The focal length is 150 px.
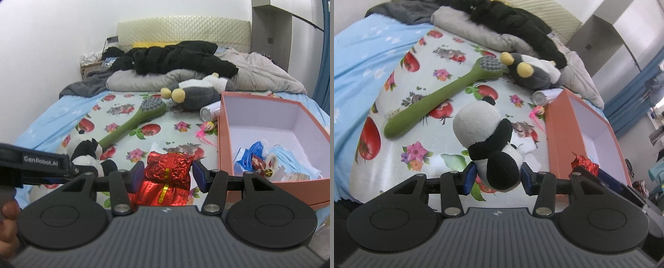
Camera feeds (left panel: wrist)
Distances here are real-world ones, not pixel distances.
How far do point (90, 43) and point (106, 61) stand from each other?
0.468 meters

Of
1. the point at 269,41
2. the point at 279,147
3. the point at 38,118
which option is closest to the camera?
the point at 279,147

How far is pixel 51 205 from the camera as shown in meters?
0.046

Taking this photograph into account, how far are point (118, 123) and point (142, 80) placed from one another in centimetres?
35.6

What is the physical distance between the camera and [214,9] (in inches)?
59.82

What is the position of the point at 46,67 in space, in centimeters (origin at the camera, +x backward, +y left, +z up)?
(-112.4, 125.7, 61.7)

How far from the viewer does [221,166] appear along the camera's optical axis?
1.008 feet

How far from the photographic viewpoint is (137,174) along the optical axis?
0.105 meters

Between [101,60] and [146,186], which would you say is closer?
[146,186]

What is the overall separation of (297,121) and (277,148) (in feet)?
0.506

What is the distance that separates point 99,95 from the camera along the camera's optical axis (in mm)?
786

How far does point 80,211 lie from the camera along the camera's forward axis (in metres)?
0.048

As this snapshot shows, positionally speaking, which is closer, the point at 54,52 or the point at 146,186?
the point at 146,186

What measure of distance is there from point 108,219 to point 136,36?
84.75 inches

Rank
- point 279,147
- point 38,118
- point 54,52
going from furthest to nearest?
point 54,52 > point 38,118 > point 279,147

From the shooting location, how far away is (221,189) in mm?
70

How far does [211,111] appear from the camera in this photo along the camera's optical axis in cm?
48.9

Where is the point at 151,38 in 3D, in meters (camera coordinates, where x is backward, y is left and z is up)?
(-1.764, 0.205, 1.158)

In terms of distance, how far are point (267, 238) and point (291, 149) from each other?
0.487 meters

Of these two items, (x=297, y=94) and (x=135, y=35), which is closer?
(x=297, y=94)

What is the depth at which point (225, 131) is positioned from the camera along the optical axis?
0.317 metres

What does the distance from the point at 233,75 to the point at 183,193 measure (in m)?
0.733

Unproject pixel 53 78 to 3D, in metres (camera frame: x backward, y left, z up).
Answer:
(-1.250, 1.230, 0.532)
